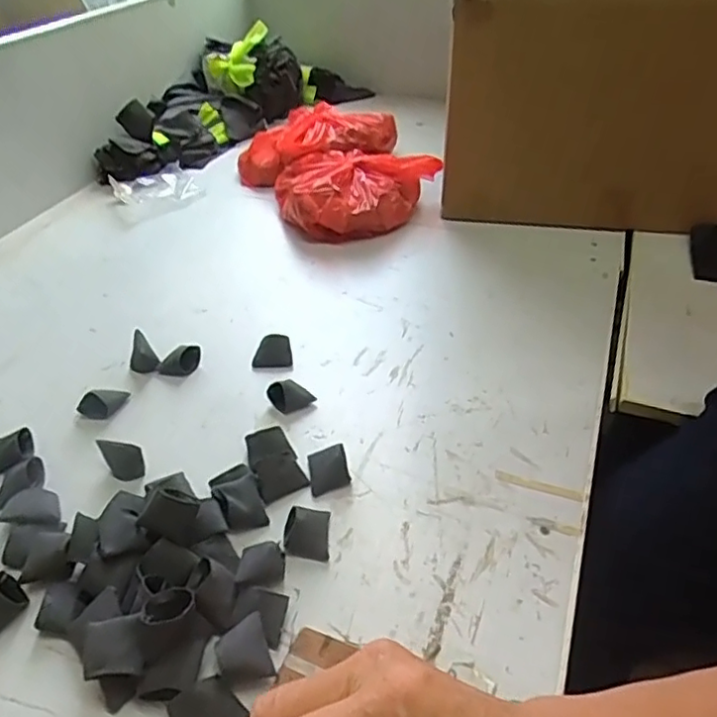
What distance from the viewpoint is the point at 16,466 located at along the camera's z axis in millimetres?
568

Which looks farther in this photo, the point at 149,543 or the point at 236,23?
the point at 236,23

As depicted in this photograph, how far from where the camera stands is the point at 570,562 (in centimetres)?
49.1

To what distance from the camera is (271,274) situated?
2.713 feet

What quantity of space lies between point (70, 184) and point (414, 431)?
877 mm

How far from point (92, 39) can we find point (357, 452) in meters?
0.886

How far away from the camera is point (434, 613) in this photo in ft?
1.516

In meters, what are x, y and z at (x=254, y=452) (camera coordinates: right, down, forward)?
(-0.095, 0.085, 0.565)

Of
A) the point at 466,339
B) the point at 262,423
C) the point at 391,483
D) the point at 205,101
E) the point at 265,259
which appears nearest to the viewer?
the point at 391,483

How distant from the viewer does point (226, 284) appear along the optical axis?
0.807 m

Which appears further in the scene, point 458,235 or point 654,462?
point 458,235

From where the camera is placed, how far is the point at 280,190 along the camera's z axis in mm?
956

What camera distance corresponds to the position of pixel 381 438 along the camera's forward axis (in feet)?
1.967

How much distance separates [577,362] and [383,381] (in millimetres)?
211

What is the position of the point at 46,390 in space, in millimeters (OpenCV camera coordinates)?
(-335, 35, 663)

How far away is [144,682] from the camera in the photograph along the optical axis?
1.340ft

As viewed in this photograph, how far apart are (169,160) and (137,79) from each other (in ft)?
0.625

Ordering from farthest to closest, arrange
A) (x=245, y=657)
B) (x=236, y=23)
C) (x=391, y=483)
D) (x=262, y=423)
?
(x=236, y=23) → (x=262, y=423) → (x=391, y=483) → (x=245, y=657)

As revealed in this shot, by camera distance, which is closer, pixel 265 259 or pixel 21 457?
pixel 21 457

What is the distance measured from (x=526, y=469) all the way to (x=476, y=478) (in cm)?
4.8

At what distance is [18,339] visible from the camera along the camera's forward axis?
73.1 centimetres

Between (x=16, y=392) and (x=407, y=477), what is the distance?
42.9cm

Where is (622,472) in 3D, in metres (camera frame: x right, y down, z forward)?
(0.256, 0.111, 0.601)
